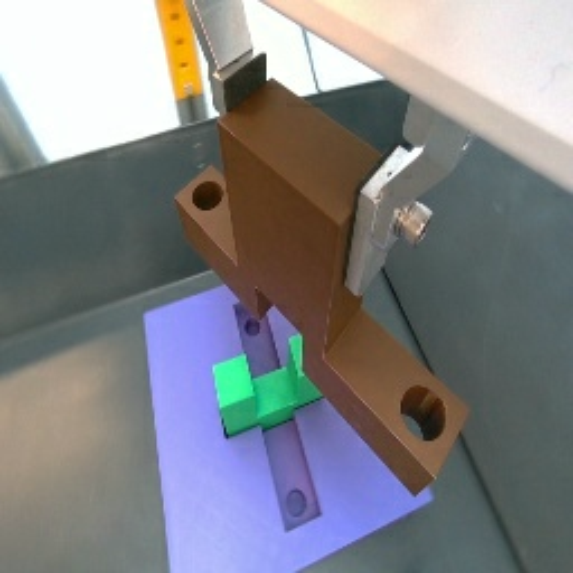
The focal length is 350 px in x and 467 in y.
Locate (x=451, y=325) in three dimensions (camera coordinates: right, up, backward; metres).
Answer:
(0.198, -0.034, -0.402)

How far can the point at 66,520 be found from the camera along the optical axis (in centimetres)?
34.7

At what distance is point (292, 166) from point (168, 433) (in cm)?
27.5

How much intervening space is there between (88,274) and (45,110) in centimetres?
14.3

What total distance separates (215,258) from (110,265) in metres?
0.274

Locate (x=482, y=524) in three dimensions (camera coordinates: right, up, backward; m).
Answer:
(0.204, -0.181, -0.349)

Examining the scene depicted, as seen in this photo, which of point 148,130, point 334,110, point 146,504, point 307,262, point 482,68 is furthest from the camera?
point 334,110

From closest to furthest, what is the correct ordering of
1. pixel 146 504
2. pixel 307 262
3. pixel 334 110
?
pixel 307 262
pixel 146 504
pixel 334 110

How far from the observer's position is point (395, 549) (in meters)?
0.339

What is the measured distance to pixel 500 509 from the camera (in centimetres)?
34.6

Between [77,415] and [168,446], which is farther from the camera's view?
[77,415]

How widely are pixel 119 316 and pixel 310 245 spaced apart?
1.278ft

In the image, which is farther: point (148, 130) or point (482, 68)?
point (148, 130)

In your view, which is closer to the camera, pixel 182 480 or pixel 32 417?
pixel 182 480

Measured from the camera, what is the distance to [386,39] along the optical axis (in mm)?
73

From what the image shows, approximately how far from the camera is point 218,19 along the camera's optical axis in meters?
0.123

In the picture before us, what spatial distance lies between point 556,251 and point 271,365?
29.6 centimetres

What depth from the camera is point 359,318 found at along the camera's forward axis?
0.569ft

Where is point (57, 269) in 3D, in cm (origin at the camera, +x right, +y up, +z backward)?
(-26.2, 1.4, -40.6)

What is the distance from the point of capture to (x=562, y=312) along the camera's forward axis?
328 mm

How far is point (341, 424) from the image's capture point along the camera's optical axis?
0.337 meters

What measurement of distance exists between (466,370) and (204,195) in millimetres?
322

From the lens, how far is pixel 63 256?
40.0cm
